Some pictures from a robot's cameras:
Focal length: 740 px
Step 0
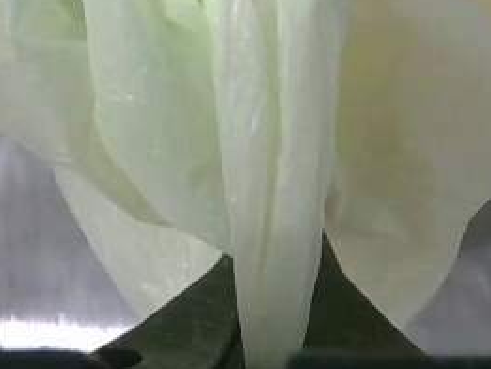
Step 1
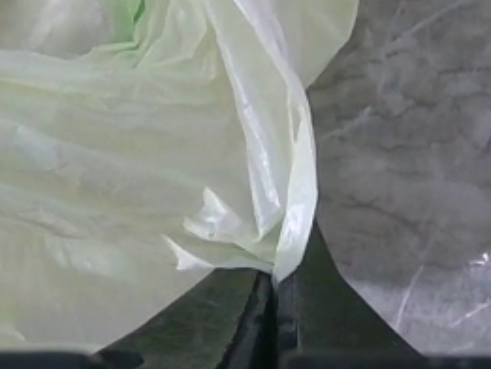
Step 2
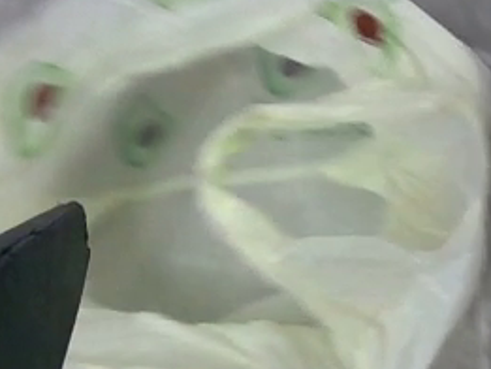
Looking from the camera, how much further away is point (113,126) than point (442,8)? It's 9.1 cm farther away.
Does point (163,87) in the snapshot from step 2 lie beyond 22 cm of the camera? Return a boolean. true
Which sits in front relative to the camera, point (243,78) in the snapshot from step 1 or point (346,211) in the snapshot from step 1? It looks like point (243,78) in the snapshot from step 1 is nearer.
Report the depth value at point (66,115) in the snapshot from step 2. That's 41.3 cm.
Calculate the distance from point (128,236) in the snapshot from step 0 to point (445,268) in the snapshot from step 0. It comes to 8.9 cm.
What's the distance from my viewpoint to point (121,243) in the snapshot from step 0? 22.0 cm or so.
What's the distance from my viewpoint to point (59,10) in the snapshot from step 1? Looks like 29.7 cm.
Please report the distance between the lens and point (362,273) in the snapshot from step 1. Somewhere near 23.5 cm.
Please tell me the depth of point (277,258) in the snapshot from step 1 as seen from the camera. That's 11.4 cm.
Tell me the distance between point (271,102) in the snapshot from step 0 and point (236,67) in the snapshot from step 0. Looks like 0.7 cm.
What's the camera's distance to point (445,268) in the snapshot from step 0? Close to 18.6 cm.
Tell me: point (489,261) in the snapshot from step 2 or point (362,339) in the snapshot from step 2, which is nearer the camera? Looks like point (362,339) in the snapshot from step 2.
